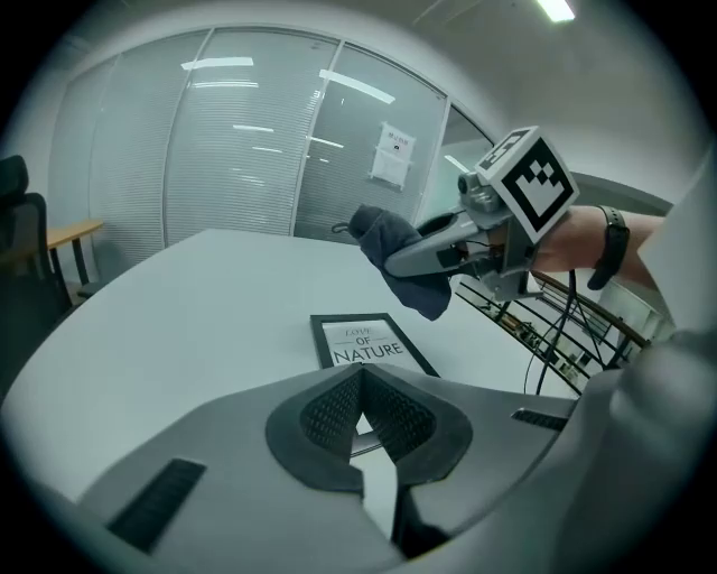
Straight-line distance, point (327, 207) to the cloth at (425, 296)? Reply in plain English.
The vector from point (327, 207) to the cloth at (425, 296) has a length of 134.1 cm.
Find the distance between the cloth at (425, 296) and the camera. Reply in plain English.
Relative to the camera, the cloth at (425, 296) sits at a depth of 16.8 cm.
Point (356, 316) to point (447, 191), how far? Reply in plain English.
The distance of point (356, 316) from point (447, 191) is about 267.1 cm.
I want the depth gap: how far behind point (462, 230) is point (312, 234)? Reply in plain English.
In this image, point (312, 234) is behind point (462, 230) by roughly 122.9 cm.
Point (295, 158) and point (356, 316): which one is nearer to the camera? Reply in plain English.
Of point (295, 158) and point (356, 316), the lower depth value goes to point (356, 316).
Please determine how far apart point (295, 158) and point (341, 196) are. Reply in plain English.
The distance of point (295, 158) from point (341, 196) is about 46.2 cm.
